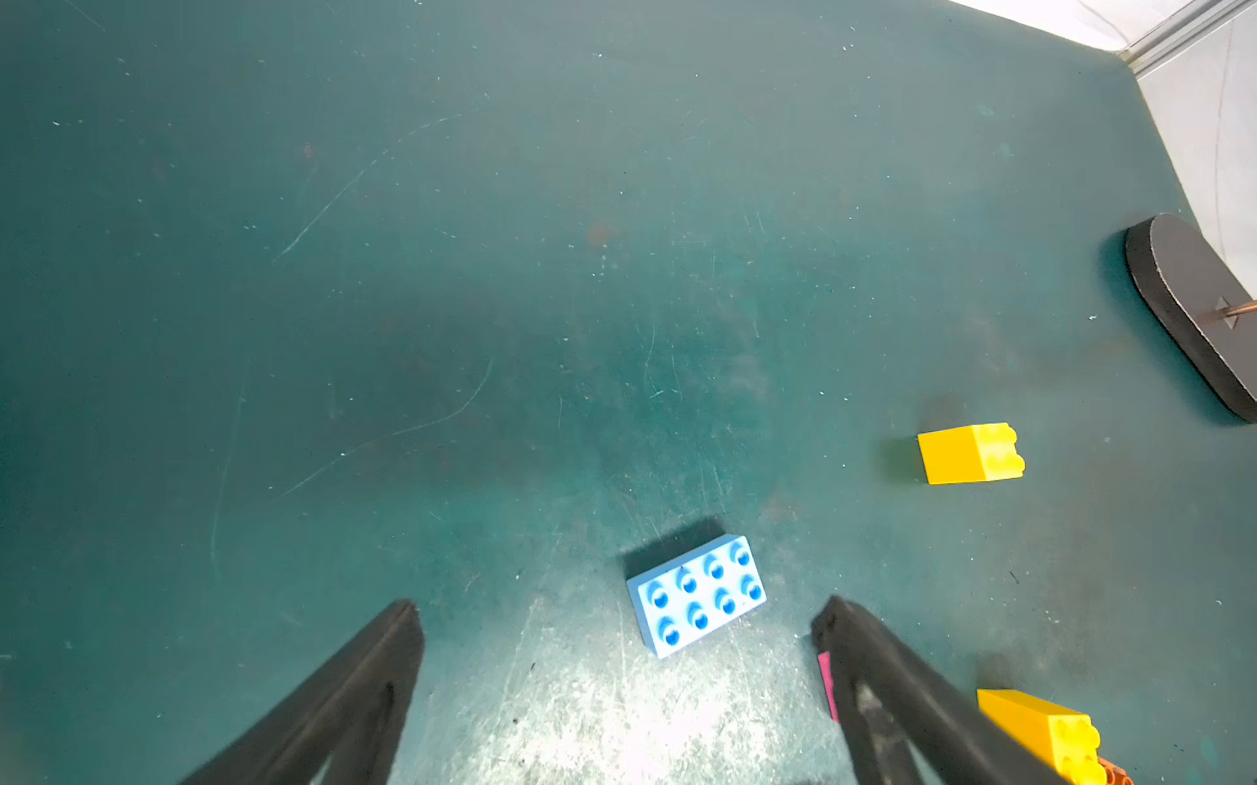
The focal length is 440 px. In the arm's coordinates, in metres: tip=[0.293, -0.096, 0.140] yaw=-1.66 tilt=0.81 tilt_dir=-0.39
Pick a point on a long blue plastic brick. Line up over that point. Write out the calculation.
Long blue plastic brick: pixel (696, 593)
Where the gripper would land: (544, 573)
Offset right in the picture ~ 0.068 m
Offset up in the picture ~ -0.008 m
Picture right, in the arm's axes = (cos(yaw), sin(yaw)) = (cos(-1.66), sin(-1.66)) = (-0.089, -0.996)
Picture up, in the arm's axes = (-sin(yaw), cos(yaw)) = (0.996, -0.089)
Move = offset right * picture right + offset up * picture up = 0.068 * (-0.089, -0.996) + (-0.008) * (0.996, -0.089) = (-0.014, -0.067) m
Target = tip + move = (0.293, -0.096) + (-0.014, -0.067) = (0.279, -0.163) m
Length of the move = sqrt((-0.014)**2 + (-0.067)**2) = 0.068 m
Lined up already (within 0.02 m)? 0.068 >= 0.02, so no
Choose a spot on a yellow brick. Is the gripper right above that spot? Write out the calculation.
Yellow brick: pixel (971, 453)
Where the gripper would land: (544, 573)
Offset right in the picture ~ 0.247 m
Offset up in the picture ~ 0.059 m
Picture right, in the arm's axes = (cos(yaw), sin(yaw)) = (cos(-1.66), sin(-1.66)) = (-0.089, -0.996)
Picture up, in the arm's axes = (-sin(yaw), cos(yaw)) = (0.996, -0.089)
Move = offset right * picture right + offset up * picture up = 0.247 * (-0.089, -0.996) + 0.059 * (0.996, -0.089) = (0.037, -0.251) m
Target = tip + move = (0.293, -0.096) + (0.037, -0.251) = (0.330, -0.347) m
Length of the move = sqrt(0.037**2 + (-0.251)**2) = 0.254 m
Lined up (within 0.02 m)? 0.254 >= 0.02, so no
